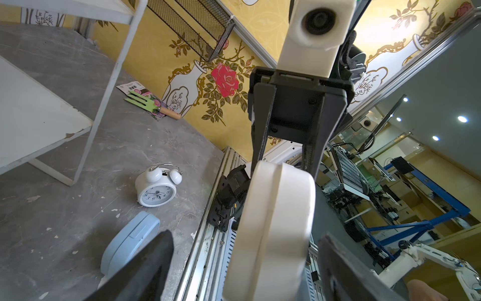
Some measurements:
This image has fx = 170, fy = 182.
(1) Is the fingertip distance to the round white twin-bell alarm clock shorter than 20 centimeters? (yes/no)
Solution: no
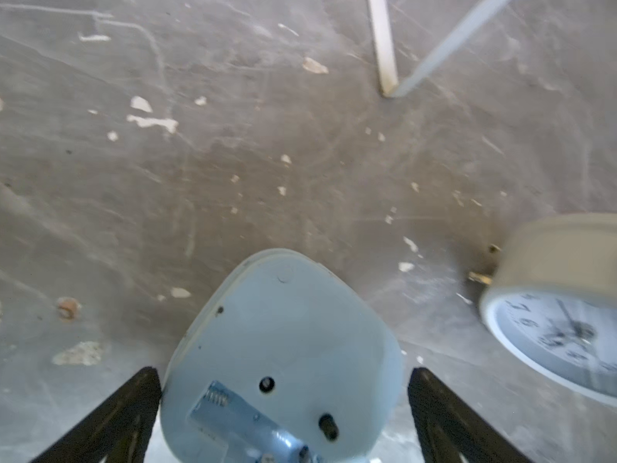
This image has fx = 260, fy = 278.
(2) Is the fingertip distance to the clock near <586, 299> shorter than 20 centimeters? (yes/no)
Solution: yes
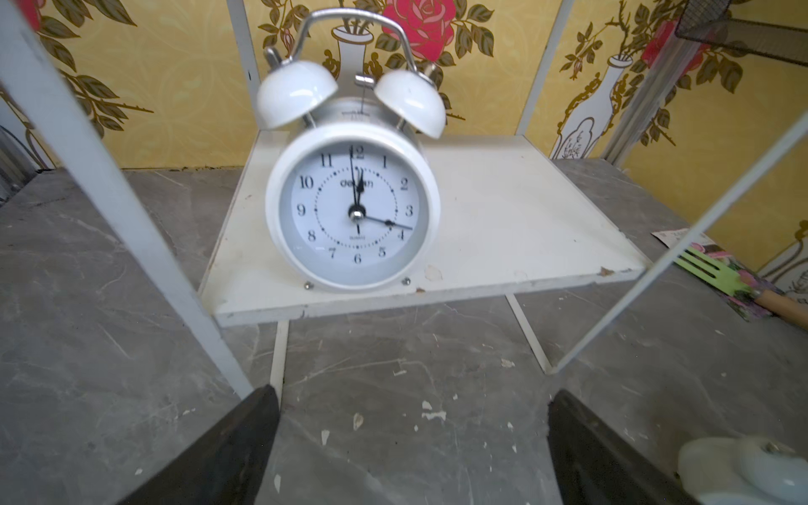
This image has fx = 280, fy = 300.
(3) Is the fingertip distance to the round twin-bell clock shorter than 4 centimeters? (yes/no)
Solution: no
